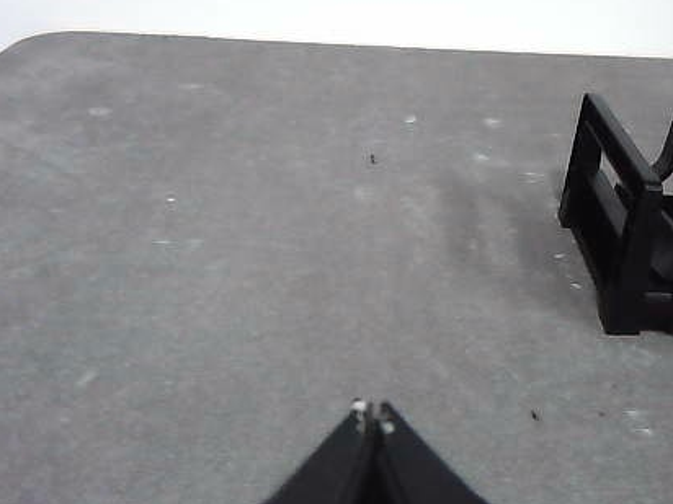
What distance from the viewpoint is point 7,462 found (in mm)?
276

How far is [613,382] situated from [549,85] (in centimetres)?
40.6

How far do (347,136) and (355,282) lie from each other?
0.649 feet

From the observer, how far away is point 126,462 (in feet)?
0.908

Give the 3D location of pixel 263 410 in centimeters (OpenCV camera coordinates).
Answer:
(-2.9, 6.5, 30.1)

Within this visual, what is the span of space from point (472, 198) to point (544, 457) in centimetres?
22.2

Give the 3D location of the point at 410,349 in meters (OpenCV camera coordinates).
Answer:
(0.034, 0.045, 0.337)

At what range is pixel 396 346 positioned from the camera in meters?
0.339

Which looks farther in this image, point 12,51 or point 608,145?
point 12,51

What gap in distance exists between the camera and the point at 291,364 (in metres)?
0.326

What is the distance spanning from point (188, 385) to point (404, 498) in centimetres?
23.3

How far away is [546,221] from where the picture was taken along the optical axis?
17.64 inches

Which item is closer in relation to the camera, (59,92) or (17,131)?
(17,131)

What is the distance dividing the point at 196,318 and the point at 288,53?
0.432m

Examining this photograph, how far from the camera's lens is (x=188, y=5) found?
75.1 cm

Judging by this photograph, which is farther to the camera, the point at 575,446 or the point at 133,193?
the point at 133,193

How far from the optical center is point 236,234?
1.389 feet

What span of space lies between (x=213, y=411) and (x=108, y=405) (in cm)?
4.2

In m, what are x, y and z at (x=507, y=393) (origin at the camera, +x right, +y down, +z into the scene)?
(0.073, 0.061, 0.313)

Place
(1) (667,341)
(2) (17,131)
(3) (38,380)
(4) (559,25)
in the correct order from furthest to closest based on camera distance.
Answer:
(4) (559,25) > (2) (17,131) > (1) (667,341) > (3) (38,380)

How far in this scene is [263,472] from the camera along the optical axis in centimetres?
27.3

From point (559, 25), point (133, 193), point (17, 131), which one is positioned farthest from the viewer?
point (559, 25)

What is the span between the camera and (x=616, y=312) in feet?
1.134
